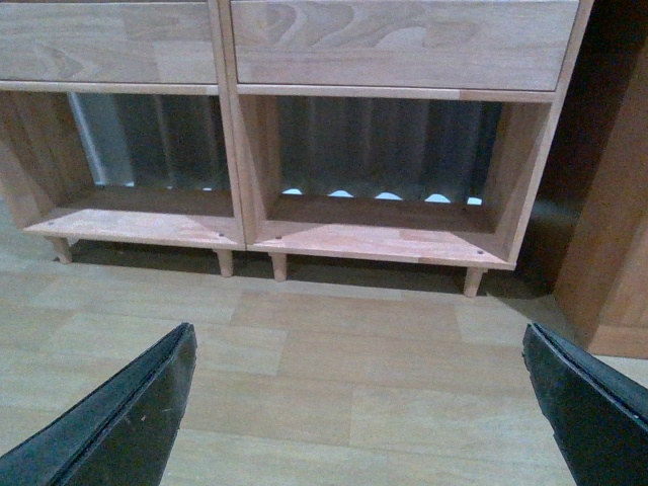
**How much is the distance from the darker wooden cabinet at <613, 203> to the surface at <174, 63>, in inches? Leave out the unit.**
34.0

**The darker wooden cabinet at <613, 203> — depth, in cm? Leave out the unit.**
74.1

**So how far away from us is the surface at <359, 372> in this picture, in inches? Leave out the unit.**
30.2

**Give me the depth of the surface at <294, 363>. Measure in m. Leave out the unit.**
0.781

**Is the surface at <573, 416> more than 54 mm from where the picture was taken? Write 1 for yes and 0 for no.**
1

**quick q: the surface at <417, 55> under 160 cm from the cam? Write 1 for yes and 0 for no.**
1

